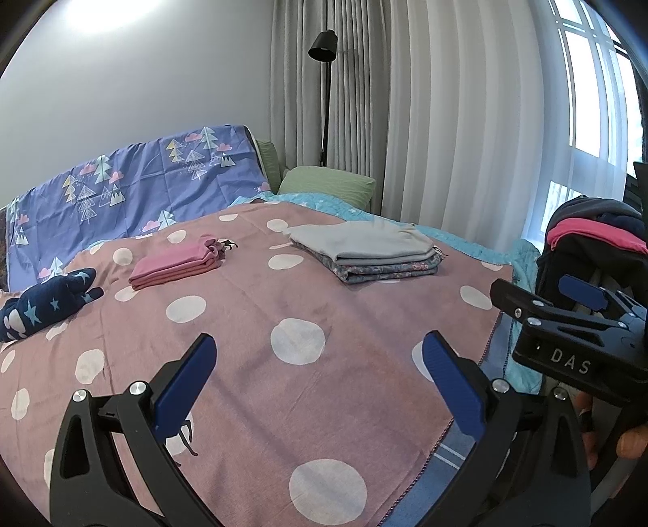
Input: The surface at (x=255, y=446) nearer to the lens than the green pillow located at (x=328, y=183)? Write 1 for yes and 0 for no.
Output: 1
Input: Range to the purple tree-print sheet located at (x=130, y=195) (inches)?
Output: 33.8 inches
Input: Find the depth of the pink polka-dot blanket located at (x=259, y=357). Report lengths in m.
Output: 0.274 meters
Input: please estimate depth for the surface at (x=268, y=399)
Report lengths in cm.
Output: 23.0 centimeters
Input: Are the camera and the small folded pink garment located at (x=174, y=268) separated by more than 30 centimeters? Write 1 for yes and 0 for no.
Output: 1
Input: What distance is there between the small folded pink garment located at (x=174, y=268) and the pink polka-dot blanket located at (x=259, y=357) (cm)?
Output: 28.0 centimeters
